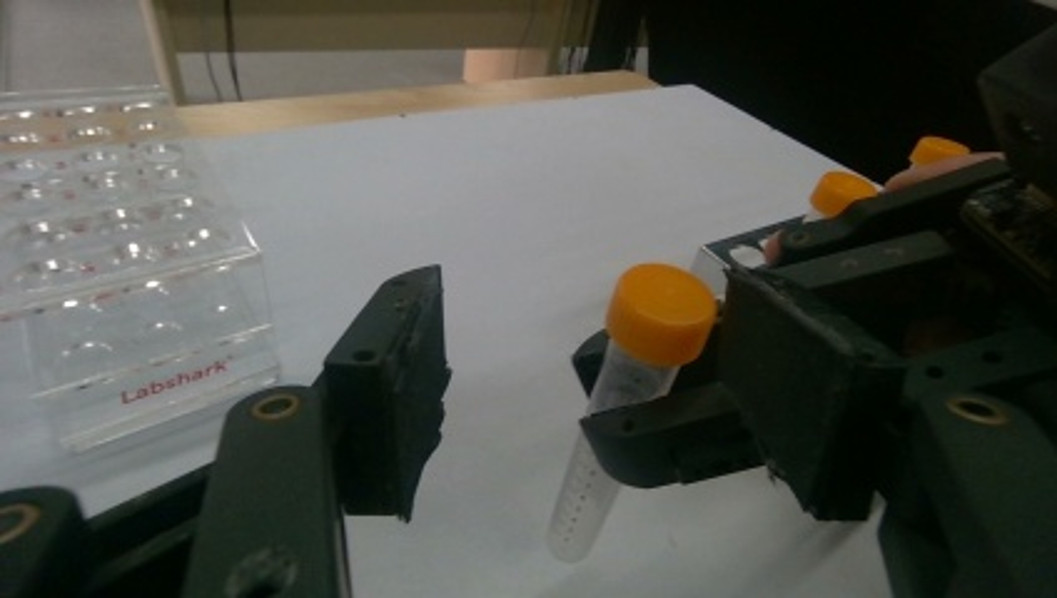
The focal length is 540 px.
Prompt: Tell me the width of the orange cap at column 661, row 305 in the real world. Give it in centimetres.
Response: about 2.0 centimeters

